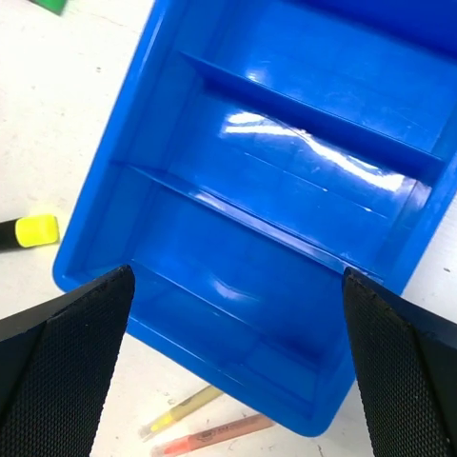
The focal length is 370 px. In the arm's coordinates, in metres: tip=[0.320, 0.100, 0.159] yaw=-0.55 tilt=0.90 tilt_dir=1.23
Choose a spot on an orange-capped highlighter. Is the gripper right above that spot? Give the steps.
Orange-capped highlighter: at (257, 423)
Where the gripper would land: (289, 252)
Gap right in the image: about -0.025 m
Gap up in the image: about -0.140 m
Image right, in the arm's axes = (cos(yaw), sin(yaw)) = (cos(-0.55), sin(-0.55)) = (0.853, -0.523)
Image up, in the arm's axes = (-sin(yaw), cos(yaw)) = (0.523, 0.853)
Move = gap right * image right + gap up * image up = -0.025 * (0.853, -0.523) + (-0.140) * (0.523, 0.853) = (-0.095, -0.106) m
New position = tip + move = (0.320, 0.100) + (-0.095, -0.106) = (0.225, -0.006) m
Length of the move = sqrt((-0.095)^2 + (-0.106)^2) = 0.142 m
Lined up (within 0.02 m)? 0.142 >= 0.02, so no
